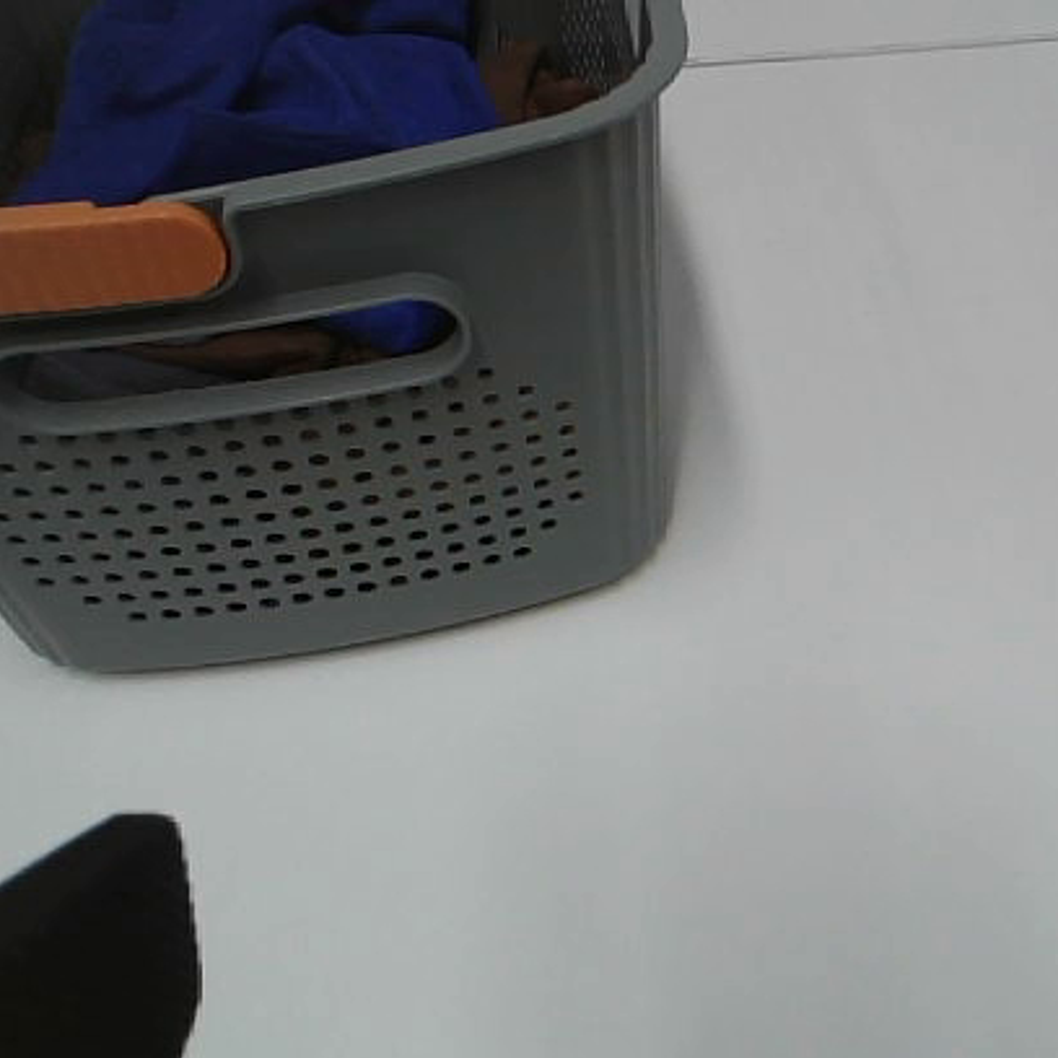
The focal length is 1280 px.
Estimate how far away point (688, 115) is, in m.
0.662
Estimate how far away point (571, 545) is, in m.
0.433
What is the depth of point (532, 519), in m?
0.415
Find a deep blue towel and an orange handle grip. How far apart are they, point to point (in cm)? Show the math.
Deep blue towel: at (263, 94), depth ≈ 52.4 cm
Orange handle grip: at (42, 260), depth ≈ 29.2 cm
Offset in the image plane ≈ 12.5 cm
Depth offset = 52.4 − 29.2 = 23.2 cm
Straight-line distance = √(offset in the image plane² + depth offset²) = √(12.5² + 23.2²) = 26.4 cm
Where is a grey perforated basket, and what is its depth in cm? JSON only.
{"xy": [315, 496], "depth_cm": 38.0}
